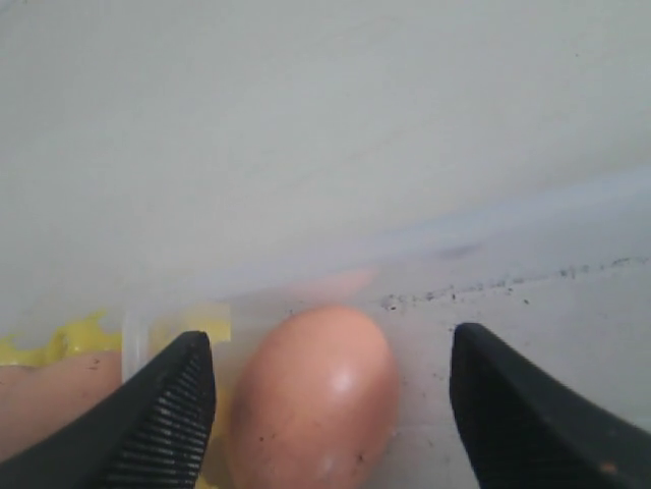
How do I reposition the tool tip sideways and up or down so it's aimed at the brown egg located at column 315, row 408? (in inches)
Needs 0.1 inches left and 0.4 inches down to point at the brown egg located at column 315, row 408.

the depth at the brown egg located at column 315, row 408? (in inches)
I'd estimate 4.8 inches.

